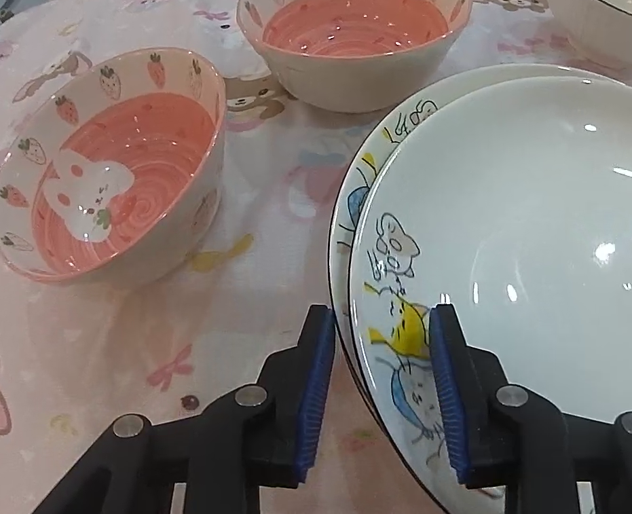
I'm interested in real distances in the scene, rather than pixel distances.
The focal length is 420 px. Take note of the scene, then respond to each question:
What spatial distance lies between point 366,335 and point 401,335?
1.4 cm

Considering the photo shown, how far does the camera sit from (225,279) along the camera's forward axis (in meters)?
0.18

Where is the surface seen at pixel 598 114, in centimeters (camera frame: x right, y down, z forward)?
(12.4, -6.1, 14.6)

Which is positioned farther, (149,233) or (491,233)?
(491,233)

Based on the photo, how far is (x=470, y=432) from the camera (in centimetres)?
7.0

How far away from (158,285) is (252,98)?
0.12 meters

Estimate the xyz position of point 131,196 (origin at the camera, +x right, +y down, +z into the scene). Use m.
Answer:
(-0.097, -0.029, 0.202)

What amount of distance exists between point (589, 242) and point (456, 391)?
0.11 meters

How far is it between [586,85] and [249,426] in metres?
0.18

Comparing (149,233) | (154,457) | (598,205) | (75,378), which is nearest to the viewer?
(154,457)

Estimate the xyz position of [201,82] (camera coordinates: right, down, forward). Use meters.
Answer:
(-0.054, -0.076, 0.171)

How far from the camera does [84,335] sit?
0.590ft

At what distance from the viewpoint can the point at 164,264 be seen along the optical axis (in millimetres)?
159

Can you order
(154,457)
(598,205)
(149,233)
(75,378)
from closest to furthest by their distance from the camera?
1. (154,457)
2. (149,233)
3. (598,205)
4. (75,378)

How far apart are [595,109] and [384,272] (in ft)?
0.40

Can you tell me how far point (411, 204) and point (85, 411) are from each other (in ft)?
0.56

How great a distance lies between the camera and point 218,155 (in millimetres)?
149

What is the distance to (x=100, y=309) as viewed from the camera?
185mm

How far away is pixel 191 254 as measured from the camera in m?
0.19

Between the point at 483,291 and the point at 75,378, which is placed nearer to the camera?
the point at 483,291

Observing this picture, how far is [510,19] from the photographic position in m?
0.25

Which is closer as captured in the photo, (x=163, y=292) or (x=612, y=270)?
(x=612, y=270)

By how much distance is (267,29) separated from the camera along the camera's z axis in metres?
0.21
